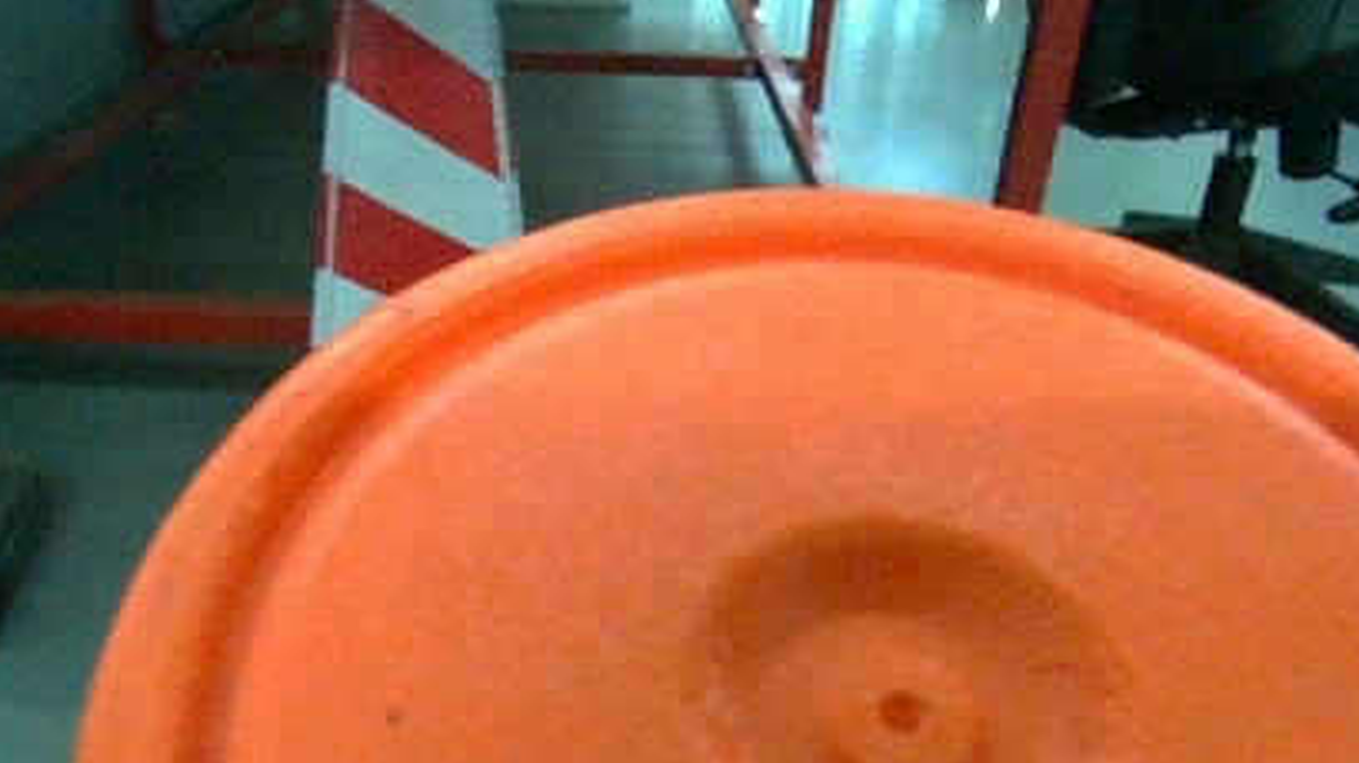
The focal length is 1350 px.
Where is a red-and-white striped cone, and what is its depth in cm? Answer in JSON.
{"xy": [418, 114], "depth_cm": 96.6}
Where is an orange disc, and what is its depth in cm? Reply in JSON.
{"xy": [837, 761], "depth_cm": 7.5}
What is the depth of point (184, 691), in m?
0.079
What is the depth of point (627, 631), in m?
0.080
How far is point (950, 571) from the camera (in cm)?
7.9
